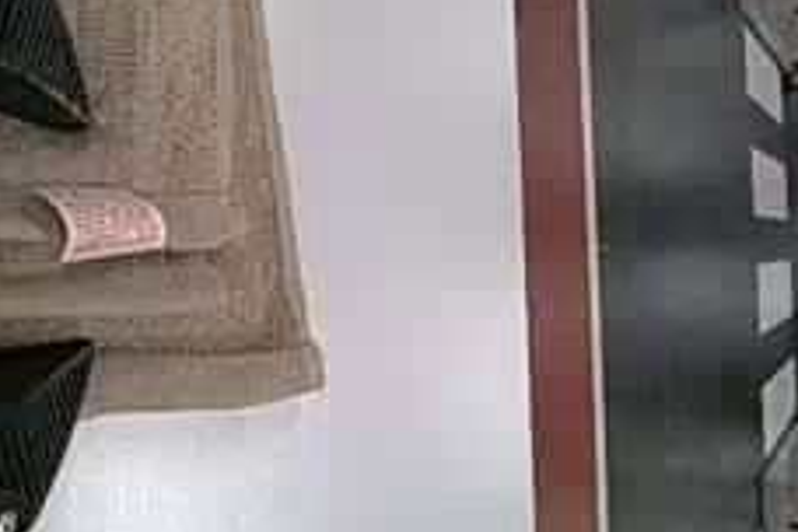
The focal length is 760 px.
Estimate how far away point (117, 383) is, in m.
0.206
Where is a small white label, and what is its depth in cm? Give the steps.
Pixel: (113, 222)
Endpoints: (103, 190), (103, 257)
Size in pixels = 257 - 190 = 67 px
True size ≈ 1.8 cm
Depth = focal length × true size / size in pixels = 760 × 1.8 / 67 = 20.4 cm
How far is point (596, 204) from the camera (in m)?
3.033
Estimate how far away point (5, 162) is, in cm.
19.2
